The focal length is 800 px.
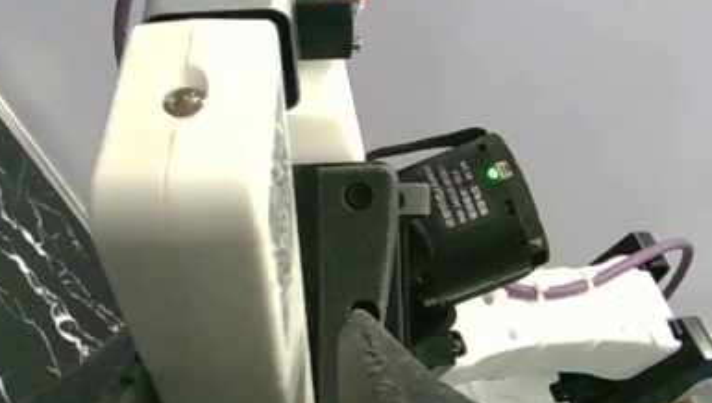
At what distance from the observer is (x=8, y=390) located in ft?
1.77

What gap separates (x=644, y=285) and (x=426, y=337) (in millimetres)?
203

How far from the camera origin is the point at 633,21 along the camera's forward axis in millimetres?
715

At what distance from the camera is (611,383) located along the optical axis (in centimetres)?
52.7

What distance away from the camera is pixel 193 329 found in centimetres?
10.0

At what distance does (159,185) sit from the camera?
8.8cm

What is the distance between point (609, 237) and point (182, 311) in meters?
0.76

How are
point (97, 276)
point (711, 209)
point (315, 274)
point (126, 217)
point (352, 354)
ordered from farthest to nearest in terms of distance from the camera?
1. point (711, 209)
2. point (97, 276)
3. point (315, 274)
4. point (352, 354)
5. point (126, 217)

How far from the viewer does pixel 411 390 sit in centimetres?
9.9

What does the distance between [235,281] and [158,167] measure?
0.02 m

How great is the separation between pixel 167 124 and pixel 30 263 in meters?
0.60

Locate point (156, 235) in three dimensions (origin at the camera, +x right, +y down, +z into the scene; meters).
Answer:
(-0.023, 0.004, 0.088)

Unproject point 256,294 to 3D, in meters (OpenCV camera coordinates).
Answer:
(-0.012, 0.011, 0.096)

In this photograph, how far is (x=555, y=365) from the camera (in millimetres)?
465

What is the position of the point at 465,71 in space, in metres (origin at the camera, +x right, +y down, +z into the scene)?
(0.095, -0.116, 0.737)

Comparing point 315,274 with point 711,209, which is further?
point 711,209

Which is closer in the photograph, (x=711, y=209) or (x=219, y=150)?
(x=219, y=150)

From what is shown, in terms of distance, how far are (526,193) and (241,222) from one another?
0.23 m

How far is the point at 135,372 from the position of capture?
0.338 feet

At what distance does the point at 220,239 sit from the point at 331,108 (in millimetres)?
146

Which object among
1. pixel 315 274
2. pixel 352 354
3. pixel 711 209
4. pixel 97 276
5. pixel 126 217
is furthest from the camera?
pixel 711 209

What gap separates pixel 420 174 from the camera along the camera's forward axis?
314 millimetres

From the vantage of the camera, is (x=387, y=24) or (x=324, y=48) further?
(x=387, y=24)
